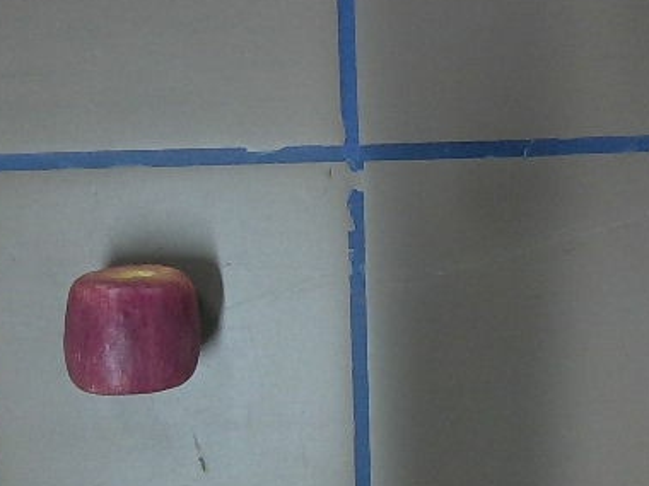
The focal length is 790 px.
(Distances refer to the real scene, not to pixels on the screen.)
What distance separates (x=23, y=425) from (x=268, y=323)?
17.2cm

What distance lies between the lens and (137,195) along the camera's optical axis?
484 millimetres

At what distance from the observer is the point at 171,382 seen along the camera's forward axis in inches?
17.52

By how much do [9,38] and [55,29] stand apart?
0.027 meters

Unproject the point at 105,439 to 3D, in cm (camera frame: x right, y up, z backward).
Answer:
(-14.1, -12.6, -50.8)

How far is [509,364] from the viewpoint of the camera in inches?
19.20

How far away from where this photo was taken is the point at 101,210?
486 millimetres

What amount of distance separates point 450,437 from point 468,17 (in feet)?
0.843

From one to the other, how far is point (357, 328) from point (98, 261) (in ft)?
0.539

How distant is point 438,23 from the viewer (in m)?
0.460

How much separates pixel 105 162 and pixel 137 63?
2.41 inches

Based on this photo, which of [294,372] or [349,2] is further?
[294,372]

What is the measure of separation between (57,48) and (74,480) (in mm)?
269

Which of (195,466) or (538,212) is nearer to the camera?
(538,212)

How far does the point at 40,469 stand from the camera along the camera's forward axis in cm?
51.3

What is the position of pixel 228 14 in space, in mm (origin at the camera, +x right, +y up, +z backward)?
(-55, 131, -465)

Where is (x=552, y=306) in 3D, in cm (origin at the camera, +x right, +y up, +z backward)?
(14.1, -3.9, -48.1)

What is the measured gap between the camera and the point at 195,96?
0.473 metres

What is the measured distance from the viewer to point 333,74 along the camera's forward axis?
46.7 centimetres

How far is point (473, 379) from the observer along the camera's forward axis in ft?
1.609
